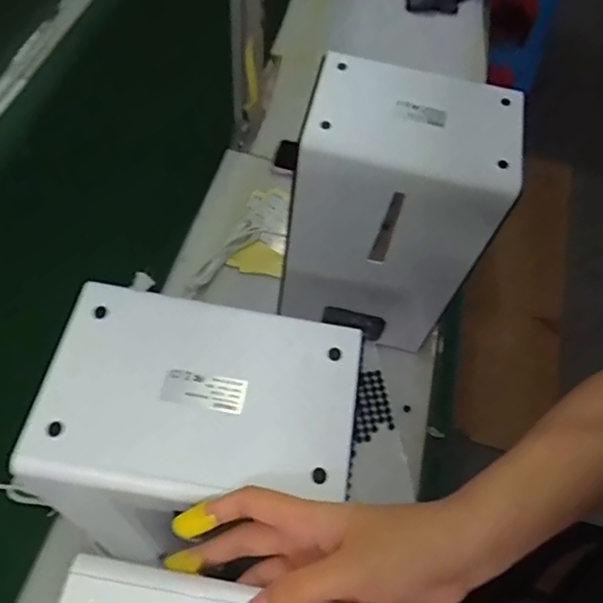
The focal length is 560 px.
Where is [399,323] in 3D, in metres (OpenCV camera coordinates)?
(0.129, 0.029, 0.730)

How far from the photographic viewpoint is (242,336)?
422 millimetres

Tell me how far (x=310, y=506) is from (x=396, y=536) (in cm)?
4.9

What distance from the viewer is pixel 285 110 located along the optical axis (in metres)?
1.01

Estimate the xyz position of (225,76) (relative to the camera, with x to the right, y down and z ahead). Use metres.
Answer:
(-0.125, -0.372, 0.928)

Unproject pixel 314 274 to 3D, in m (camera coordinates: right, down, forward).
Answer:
(0.016, -0.033, 0.678)

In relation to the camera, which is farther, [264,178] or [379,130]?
[264,178]

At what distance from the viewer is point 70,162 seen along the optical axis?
1.03 metres

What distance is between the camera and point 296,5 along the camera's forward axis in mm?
1163

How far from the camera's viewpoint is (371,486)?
0.69 m

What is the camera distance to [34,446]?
33.7cm

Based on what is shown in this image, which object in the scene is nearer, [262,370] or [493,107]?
[262,370]

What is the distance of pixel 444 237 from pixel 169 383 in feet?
1.07

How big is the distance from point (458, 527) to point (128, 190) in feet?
3.05

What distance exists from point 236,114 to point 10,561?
2.650 ft

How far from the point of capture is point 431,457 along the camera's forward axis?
81.5 cm

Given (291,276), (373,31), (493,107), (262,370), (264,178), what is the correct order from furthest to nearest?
1. (373,31)
2. (264,178)
3. (291,276)
4. (493,107)
5. (262,370)

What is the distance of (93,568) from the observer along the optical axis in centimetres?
30.5

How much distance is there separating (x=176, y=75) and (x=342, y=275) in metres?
0.53

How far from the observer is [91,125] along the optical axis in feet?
3.31

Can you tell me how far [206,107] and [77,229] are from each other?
343mm

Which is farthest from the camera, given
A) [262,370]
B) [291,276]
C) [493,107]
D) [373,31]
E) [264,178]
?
[373,31]

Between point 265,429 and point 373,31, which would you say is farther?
point 373,31
